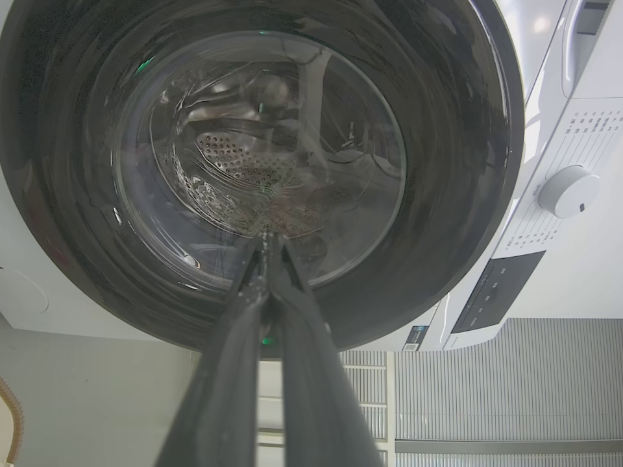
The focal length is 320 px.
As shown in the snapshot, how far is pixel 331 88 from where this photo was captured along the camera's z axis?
31.4cm

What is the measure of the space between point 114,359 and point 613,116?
111.4 centimetres

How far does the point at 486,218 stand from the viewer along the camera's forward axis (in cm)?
33.0

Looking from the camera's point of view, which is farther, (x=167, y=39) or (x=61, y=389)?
(x=61, y=389)

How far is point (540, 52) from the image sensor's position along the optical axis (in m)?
0.29

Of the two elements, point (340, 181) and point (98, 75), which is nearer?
point (98, 75)

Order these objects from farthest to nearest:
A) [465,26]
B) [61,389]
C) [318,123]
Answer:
[61,389]
[318,123]
[465,26]

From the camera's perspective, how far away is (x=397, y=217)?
14.19 inches

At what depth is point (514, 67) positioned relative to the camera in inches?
9.93

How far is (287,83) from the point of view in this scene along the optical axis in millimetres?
323

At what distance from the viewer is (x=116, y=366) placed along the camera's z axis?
2.802ft

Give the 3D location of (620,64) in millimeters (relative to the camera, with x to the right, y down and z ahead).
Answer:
(297, -162, 312)

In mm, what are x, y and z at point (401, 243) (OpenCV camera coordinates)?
(100, 11, 369)

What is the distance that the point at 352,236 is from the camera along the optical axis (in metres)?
0.40

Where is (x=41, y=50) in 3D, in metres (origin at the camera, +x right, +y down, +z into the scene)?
(-0.234, -0.160, 0.241)

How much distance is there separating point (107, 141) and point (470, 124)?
1.154 ft

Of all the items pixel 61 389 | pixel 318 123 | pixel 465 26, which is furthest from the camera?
pixel 61 389

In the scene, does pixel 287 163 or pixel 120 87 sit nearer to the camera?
pixel 120 87

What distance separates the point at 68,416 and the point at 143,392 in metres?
0.34

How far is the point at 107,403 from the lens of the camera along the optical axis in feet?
2.65

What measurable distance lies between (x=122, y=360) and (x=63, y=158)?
789 mm

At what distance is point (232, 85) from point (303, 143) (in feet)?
0.33

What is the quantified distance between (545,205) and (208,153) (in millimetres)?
405
